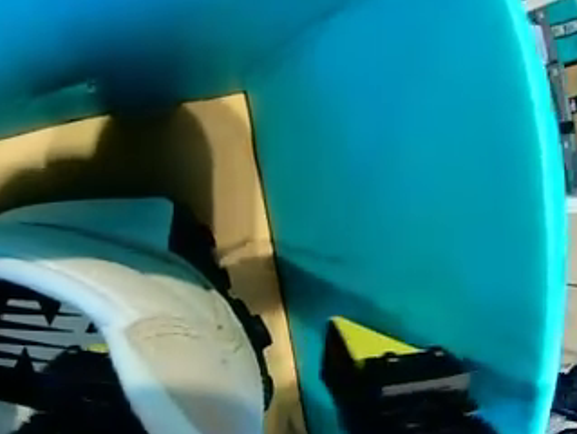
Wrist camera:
depth reading for the point at x=420, y=174 (inches) ... 3
the point at x=435, y=245 camera range (inches) ... 3
3D distance between the point at x=393, y=140 and the point at x=435, y=245 (inches) ... 1
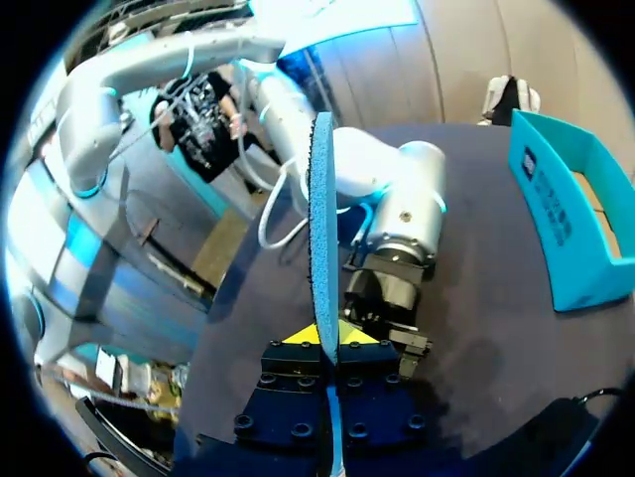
depth reading for the point at x=251, y=288 (inches) ... 15
the point at x=195, y=357 camera range (inches) ... 13
3D distance between the point at x=391, y=246 and the point at x=223, y=366 (inches) ... 14
